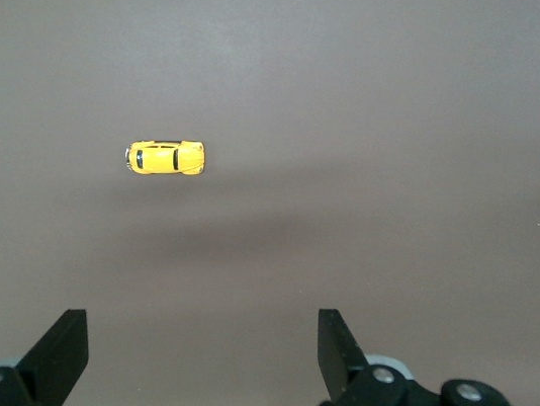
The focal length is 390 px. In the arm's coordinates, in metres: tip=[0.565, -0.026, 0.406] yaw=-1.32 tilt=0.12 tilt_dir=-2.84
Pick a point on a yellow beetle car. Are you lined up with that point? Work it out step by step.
Yellow beetle car: pixel (152, 157)
Spot straight below the gripper: (219, 152)
Gap right in the image ≈ -0.091 m
Gap up in the image ≈ 0.001 m
Image right, in the arm's axes = (cos(yaw), sin(yaw)) = (cos(-1.32), sin(-1.32)) = (0.248, -0.969)
Image up, in the arm's axes = (-sin(yaw), cos(yaw)) = (0.969, 0.248)
Move = gap right * image right + gap up * image up = -0.091 * (0.248, -0.969) + 0.001 * (0.969, 0.248) = (-0.022, 0.088) m
New position = tip + move = (0.565, -0.026) + (-0.022, 0.088) = (0.543, 0.062) m
Length of the move = sqrt((-0.022)^2 + 0.088^2) = 0.091 m
Lined up (within 0.02 m)? 0.091 >= 0.02, so no
